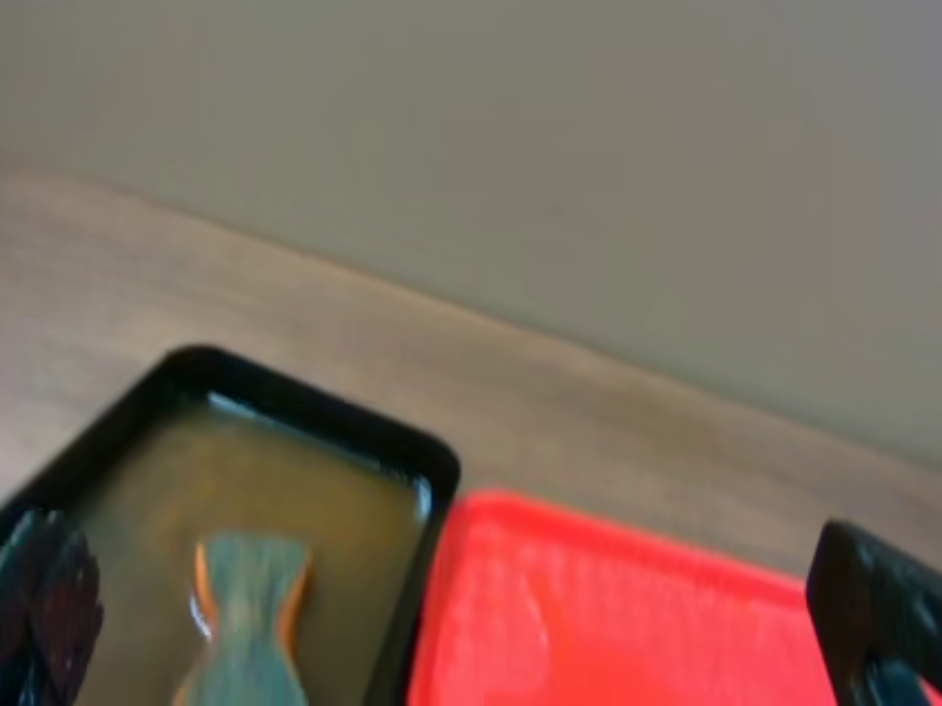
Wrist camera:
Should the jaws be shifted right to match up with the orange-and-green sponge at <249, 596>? no
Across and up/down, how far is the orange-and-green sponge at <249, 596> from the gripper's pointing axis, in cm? left: 8.9 cm, then down: 18.0 cm
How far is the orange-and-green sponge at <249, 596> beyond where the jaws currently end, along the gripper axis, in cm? around 15.7 cm
